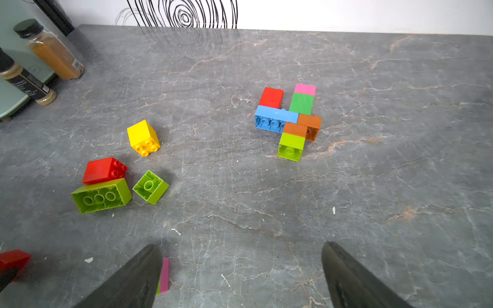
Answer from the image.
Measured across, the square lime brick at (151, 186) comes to 3.9 centimeters.
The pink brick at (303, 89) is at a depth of 27.8 centimeters.
